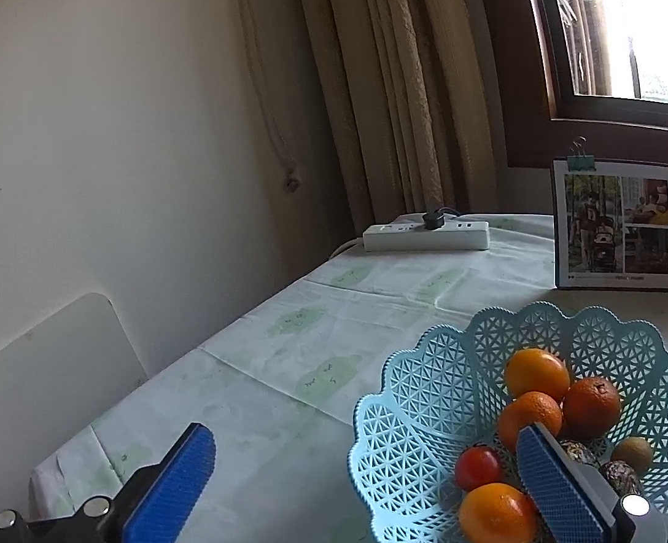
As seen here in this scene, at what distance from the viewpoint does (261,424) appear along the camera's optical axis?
272 mm

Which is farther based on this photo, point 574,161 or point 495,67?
point 495,67

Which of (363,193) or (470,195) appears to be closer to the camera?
(470,195)

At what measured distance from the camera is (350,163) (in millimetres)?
876

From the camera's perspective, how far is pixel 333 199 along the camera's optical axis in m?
0.94

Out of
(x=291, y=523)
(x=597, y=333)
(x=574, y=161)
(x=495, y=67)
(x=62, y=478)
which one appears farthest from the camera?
(x=495, y=67)

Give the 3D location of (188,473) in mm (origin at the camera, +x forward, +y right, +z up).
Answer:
(87, -41, -54)

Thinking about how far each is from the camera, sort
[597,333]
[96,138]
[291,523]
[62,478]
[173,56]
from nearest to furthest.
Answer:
[291,523]
[597,333]
[62,478]
[96,138]
[173,56]

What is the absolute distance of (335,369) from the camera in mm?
318

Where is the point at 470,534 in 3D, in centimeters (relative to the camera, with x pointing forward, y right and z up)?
(13.1, 6.0, -11.7)

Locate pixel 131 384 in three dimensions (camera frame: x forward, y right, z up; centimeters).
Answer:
(61.3, -38.4, -19.7)

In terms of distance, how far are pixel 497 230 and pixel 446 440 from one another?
1.364 feet

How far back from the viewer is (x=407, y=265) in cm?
49.1

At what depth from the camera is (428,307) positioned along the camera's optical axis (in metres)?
0.38

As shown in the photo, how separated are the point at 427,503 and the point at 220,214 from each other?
68.0 centimetres

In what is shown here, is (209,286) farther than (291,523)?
Yes

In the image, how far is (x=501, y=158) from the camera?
81.6 centimetres

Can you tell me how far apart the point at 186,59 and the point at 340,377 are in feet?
2.23

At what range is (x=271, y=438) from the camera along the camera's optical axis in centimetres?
25.5

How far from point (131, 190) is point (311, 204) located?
1.409 feet

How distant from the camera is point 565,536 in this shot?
0.192ft

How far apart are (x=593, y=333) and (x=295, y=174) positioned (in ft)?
2.43

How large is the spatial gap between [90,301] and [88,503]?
61.2 centimetres
